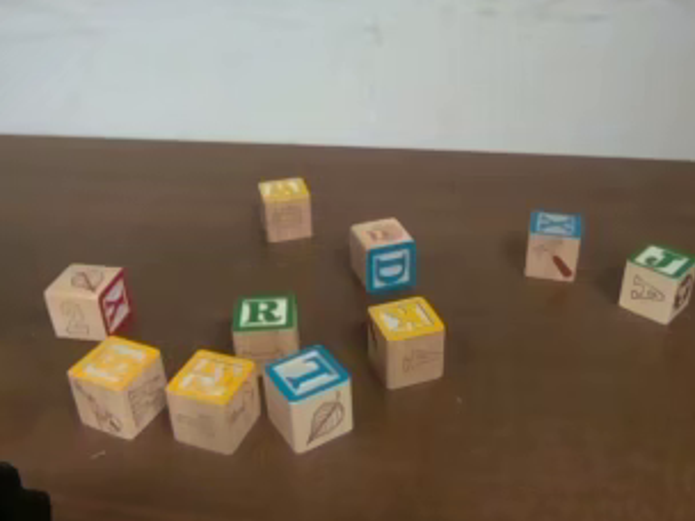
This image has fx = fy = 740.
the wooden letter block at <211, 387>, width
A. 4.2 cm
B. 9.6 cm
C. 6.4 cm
A
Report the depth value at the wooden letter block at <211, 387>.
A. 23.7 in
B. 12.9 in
B
